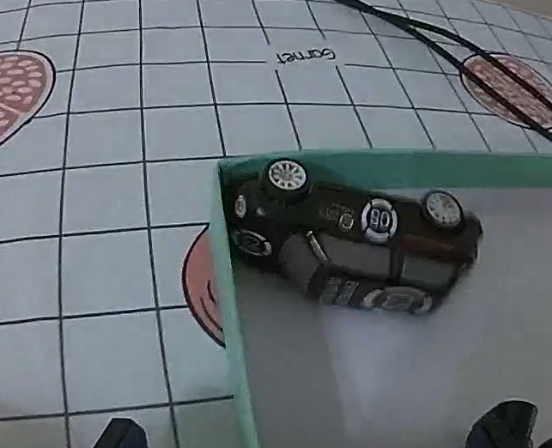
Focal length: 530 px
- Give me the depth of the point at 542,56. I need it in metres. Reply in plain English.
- The point at 542,56 sits 0.290 metres from the camera.
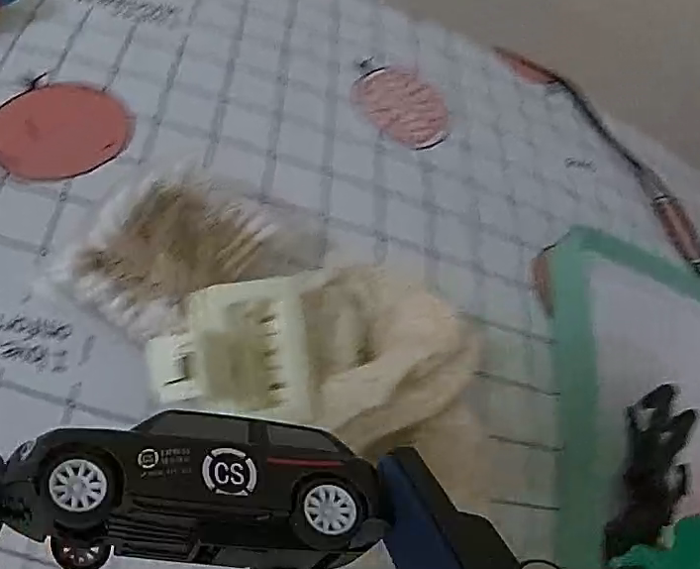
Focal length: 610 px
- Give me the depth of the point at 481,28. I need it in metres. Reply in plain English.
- The point at 481,28 sits 0.509 metres from the camera.
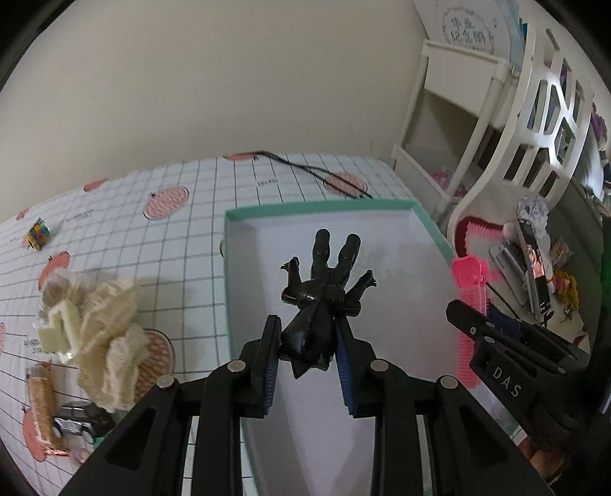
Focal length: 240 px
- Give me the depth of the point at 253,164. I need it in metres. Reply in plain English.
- The point at 253,164 sits 0.341 metres from the camera.
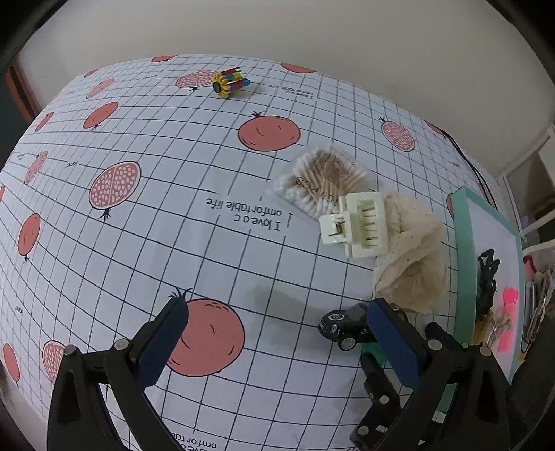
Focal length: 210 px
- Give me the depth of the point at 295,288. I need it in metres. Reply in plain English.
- The point at 295,288 sits 0.164 metres from the camera.
